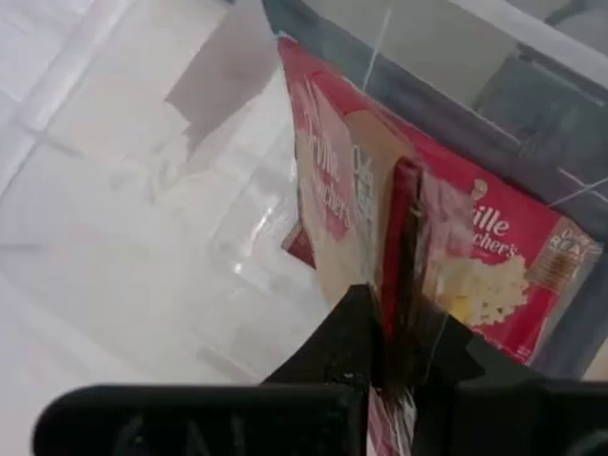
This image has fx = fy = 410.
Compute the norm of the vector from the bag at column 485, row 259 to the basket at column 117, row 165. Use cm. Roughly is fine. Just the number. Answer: 24
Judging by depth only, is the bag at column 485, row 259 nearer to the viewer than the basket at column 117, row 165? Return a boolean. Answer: true
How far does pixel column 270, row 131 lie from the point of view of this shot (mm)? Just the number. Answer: 264
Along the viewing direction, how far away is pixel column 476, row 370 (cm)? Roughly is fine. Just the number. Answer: 6
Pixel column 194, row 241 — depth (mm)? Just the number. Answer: 265
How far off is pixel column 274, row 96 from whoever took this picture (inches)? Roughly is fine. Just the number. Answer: 10
